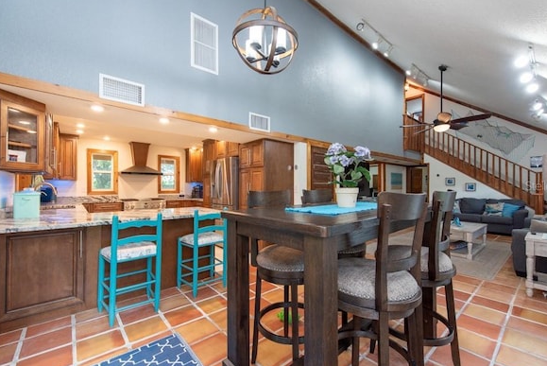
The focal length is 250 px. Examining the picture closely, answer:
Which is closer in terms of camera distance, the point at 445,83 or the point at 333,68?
the point at 333,68

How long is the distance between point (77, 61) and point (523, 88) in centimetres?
690

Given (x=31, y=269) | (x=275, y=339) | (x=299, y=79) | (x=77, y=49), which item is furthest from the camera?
(x=299, y=79)

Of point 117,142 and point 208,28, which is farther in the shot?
point 117,142

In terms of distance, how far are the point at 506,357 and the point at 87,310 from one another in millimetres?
3575

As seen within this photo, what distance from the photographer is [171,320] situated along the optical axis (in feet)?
7.59

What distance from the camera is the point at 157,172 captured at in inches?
278

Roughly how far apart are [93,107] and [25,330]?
2261mm

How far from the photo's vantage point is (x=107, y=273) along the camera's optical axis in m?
2.62

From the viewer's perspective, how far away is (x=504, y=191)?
23.2 feet

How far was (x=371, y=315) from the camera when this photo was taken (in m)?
1.12

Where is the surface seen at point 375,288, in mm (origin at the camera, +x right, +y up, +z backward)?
(465, -481, -1126)

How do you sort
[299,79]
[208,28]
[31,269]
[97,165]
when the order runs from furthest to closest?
[97,165] → [299,79] → [208,28] → [31,269]

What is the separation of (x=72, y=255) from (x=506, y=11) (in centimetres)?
518

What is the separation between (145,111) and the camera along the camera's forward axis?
3.06 m

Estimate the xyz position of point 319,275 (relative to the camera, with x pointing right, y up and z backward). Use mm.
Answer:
(190, -379, -1019)

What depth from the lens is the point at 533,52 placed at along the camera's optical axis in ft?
10.4

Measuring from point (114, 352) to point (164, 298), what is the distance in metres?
0.90

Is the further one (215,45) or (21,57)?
(215,45)

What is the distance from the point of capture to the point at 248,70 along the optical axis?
4.08m

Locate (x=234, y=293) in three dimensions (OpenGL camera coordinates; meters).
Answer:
(-0.23, -0.65, -1.46)

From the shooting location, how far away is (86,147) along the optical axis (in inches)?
252

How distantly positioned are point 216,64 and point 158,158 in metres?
4.72
